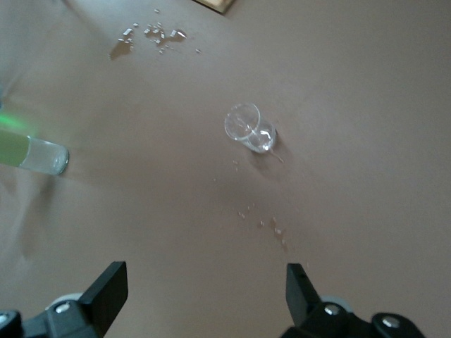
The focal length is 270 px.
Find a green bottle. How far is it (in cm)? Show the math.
Position in the image: (36, 154)
Endpoints: (28, 170), (36, 138)
Size in pixels = √((36 - 28)² + (170 - 138)²) = 33 px
Actual size ≈ 7.1 cm
Depth = focal length · actual size / size in pixels = 270 · 7.1 / 33 = 58.1 cm
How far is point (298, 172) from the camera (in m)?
0.341
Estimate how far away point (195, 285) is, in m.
0.378
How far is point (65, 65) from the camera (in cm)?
75.3
